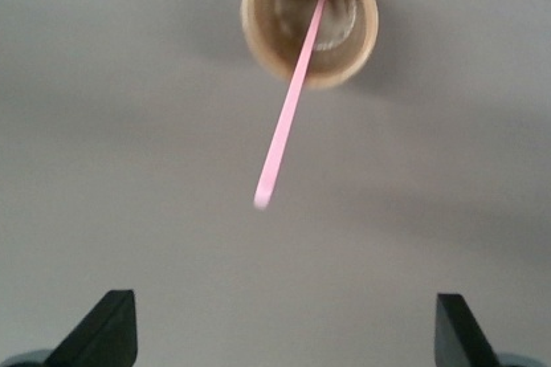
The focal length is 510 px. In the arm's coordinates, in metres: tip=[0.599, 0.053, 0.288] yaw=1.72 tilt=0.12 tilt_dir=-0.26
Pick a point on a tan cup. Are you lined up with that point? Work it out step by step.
Tan cup: pixel (341, 29)
Going straight down, the gripper lands at: (325, 111)
Offset right in the image ~ 0.015 m
Offset up in the image ~ 0.071 m
Image right, in the arm's axes = (cos(yaw), sin(yaw)) = (cos(1.72), sin(1.72)) = (-0.149, 0.989)
Image up, in the arm's axes = (-sin(yaw), cos(yaw)) = (-0.989, -0.149)
Move = offset right * image right + offset up * image up = 0.015 * (-0.149, 0.989) + 0.071 * (-0.989, -0.149) = (-0.072, 0.004) m
Target = tip + move = (0.599, 0.053) + (-0.072, 0.004) = (0.527, 0.057) m
Distance to move = sqrt((-0.072)**2 + 0.004**2) = 0.072 m
Lined up (within 0.02 m)? 0.072 >= 0.02, so no
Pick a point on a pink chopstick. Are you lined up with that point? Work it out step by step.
Pink chopstick: pixel (266, 188)
Going straight down, the gripper lands at: (325, 111)
Offset right in the image ~ -0.022 m
Offset up in the image ~ 0.003 m
Image right, in the arm's axes = (cos(yaw), sin(yaw)) = (cos(1.72), sin(1.72)) = (-0.149, 0.989)
Image up, in the arm's axes = (-sin(yaw), cos(yaw)) = (-0.989, -0.149)
Move = offset right * image right + offset up * image up = -0.022 * (-0.149, 0.989) + 0.003 * (-0.989, -0.149) = (0.000, -0.022) m
Target = tip + move = (0.599, 0.053) + (0.000, -0.022) = (0.599, 0.031) m
Distance to move = sqrt(0.000**2 + (-0.022)**2) = 0.022 m
Lined up (within 0.02 m)? 0.022 >= 0.02, so no
